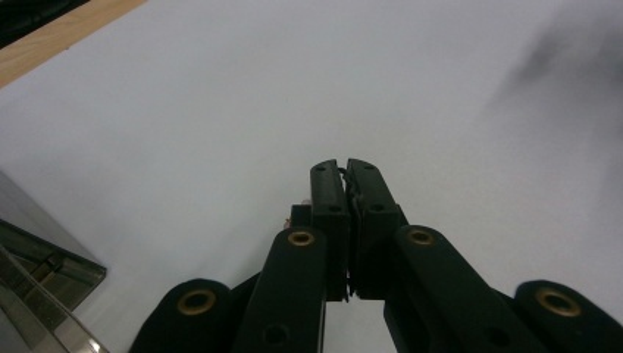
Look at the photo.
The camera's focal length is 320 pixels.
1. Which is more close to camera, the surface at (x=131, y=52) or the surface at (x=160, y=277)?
The surface at (x=160, y=277)
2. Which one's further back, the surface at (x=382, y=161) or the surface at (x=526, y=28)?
The surface at (x=526, y=28)
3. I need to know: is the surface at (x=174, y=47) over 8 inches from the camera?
Yes
